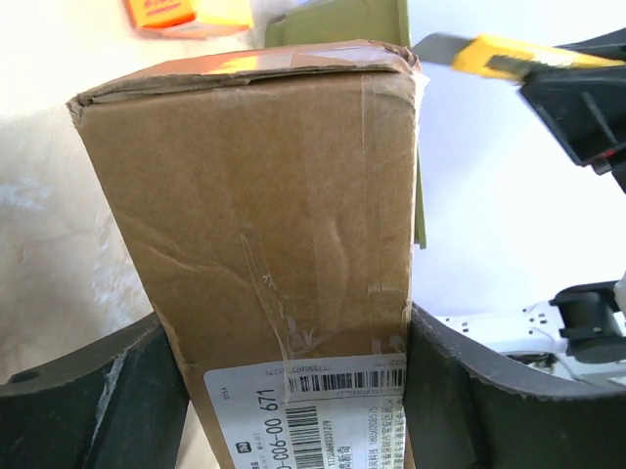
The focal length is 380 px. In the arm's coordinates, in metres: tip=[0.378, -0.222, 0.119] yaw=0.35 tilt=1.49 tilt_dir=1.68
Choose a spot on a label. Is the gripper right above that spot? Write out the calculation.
Label: at (320, 412)
Spot straight below the gripper: (79, 321)
Gap right in the picture ≈ -0.008 m (as if seen from straight overhead; perspective puts the point's pixel right of the landing spot)
Gap up in the picture ≈ -0.041 m
Picture right, in the arm's axes = (cos(yaw), sin(yaw)) = (cos(0.35), sin(0.35)) = (0.939, 0.343)
Picture up, in the arm's axes = (-sin(yaw), cos(yaw)) = (-0.343, 0.939)
Move = gap right * picture right + gap up * picture up = -0.008 * (0.939, 0.343) + (-0.041) * (-0.343, 0.939) = (0.007, -0.041) m
Target = tip + move = (0.378, -0.222) + (0.007, -0.041) = (0.385, -0.263) m
Length of the move = sqrt(0.007^2 + (-0.041)^2) = 0.042 m
Lined up (within 0.02 m)? 0.042 >= 0.02, so no
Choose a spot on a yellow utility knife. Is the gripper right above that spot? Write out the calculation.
Yellow utility knife: at (487, 56)
Spot straight below the gripper: (79, 321)
Gap right in the picture ≈ 0.023 m
Gap up in the picture ≈ 0.132 m
Picture right, in the arm's axes = (cos(yaw), sin(yaw)) = (cos(0.35), sin(0.35)) = (0.939, 0.343)
Picture up, in the arm's axes = (-sin(yaw), cos(yaw)) = (-0.343, 0.939)
Move = gap right * picture right + gap up * picture up = 0.023 * (0.939, 0.343) + 0.132 * (-0.343, 0.939) = (-0.024, 0.132) m
Target = tip + move = (0.378, -0.222) + (-0.024, 0.132) = (0.354, -0.090) m
Length of the move = sqrt((-0.024)^2 + 0.132^2) = 0.134 m
Lined up (within 0.02 m)? 0.134 >= 0.02, so no
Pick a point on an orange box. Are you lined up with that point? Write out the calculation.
Orange box: at (174, 19)
Spot straight below the gripper: (79, 321)
Gap right in the picture ≈ -0.026 m (as if seen from straight overhead; perspective puts the point's pixel right of the landing spot)
Gap up in the picture ≈ 0.170 m
Picture right, in the arm's axes = (cos(yaw), sin(yaw)) = (cos(0.35), sin(0.35)) = (0.939, 0.343)
Picture up, in the arm's axes = (-sin(yaw), cos(yaw)) = (-0.343, 0.939)
Move = gap right * picture right + gap up * picture up = -0.026 * (0.939, 0.343) + 0.170 * (-0.343, 0.939) = (-0.083, 0.151) m
Target = tip + move = (0.378, -0.222) + (-0.083, 0.151) = (0.295, -0.071) m
Length of the move = sqrt((-0.083)^2 + 0.151^2) = 0.172 m
Lined up (within 0.02 m)? 0.172 >= 0.02, so no
